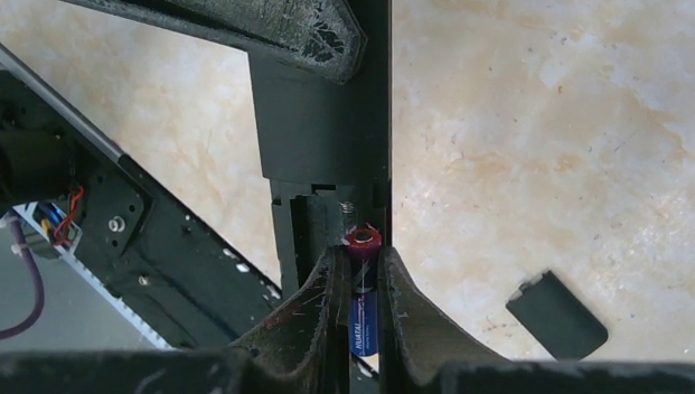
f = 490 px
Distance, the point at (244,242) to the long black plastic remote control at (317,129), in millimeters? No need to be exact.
Around 278 millimeters, point to point.

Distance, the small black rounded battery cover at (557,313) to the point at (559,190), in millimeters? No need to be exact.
Around 80 millimeters, point to point.

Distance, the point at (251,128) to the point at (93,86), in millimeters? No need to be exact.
Around 158 millimeters, point to point.

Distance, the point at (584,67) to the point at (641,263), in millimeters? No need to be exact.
Around 125 millimeters, point to point.

